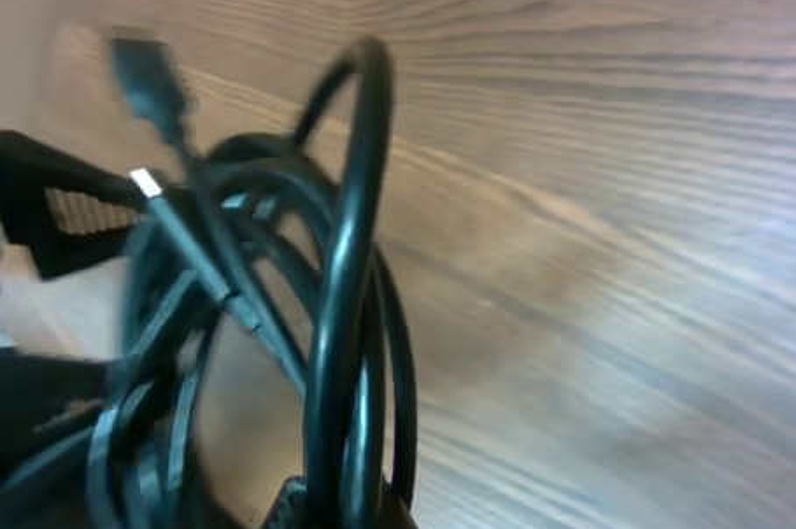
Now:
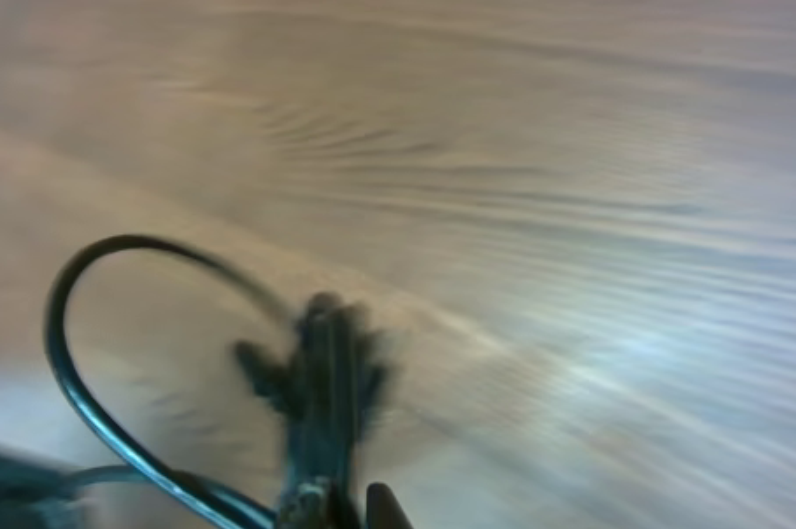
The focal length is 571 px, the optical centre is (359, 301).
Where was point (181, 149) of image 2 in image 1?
[262, 29]
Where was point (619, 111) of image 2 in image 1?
out of view
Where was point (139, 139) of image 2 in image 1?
[218, 21]
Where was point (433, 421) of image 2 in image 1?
[532, 312]
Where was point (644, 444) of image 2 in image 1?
[777, 338]
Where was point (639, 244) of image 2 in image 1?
[793, 108]
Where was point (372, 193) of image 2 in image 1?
[469, 65]
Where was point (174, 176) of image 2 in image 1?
[255, 59]
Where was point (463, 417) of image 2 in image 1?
[565, 308]
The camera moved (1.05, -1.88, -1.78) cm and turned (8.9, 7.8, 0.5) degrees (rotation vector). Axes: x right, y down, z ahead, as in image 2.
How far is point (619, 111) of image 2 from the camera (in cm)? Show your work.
In image 1: out of view, so can't triangulate
Estimated depth ≈ 38.5 cm
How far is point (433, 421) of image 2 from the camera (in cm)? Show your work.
In image 1: (532, 312)
Lens distortion: small
Corrected for the turn = (532, 312) rotated by (-8.9, -7.8, -0.5) degrees = (452, 399)
Parallax in y = 399 - 421 = -22 px
Pixels from centre = 399 - 301 = 98 px
Depth = (focal length × move down - pixels from centre × move ahead) / parallax = (571 × (-1.88) - 98 × (-1.78)) / (-22) = (-1073.48 - (-174.44)) / (-22) = -899.04 / (-22) = 40.9 cm
